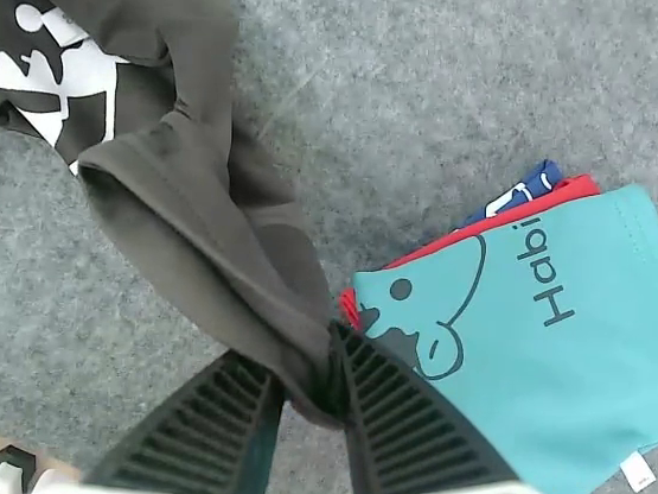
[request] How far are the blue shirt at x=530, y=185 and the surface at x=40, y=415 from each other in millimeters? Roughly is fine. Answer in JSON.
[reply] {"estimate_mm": 281}
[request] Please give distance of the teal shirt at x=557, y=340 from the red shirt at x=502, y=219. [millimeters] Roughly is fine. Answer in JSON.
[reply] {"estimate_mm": 67}
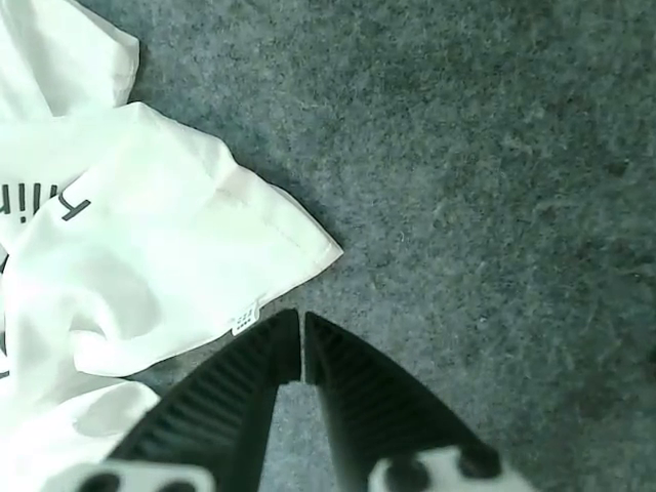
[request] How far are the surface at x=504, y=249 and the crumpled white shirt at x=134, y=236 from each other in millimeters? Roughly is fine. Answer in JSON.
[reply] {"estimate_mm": 146}
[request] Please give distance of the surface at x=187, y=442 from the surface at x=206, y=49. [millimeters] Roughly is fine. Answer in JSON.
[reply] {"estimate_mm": 127}
